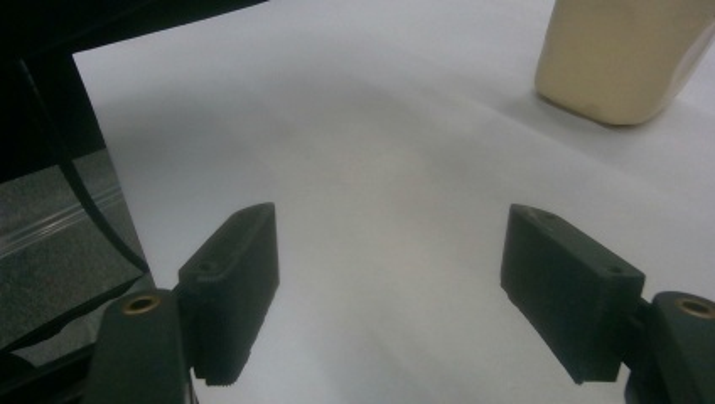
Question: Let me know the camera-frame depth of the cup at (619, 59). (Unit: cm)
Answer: 22

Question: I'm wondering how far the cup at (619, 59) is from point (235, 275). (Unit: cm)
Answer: 26

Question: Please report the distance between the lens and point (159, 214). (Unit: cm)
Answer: 23

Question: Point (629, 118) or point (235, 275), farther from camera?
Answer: point (629, 118)

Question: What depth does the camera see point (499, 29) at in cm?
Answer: 38

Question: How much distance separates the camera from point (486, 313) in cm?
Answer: 17

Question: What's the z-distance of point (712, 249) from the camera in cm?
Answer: 18

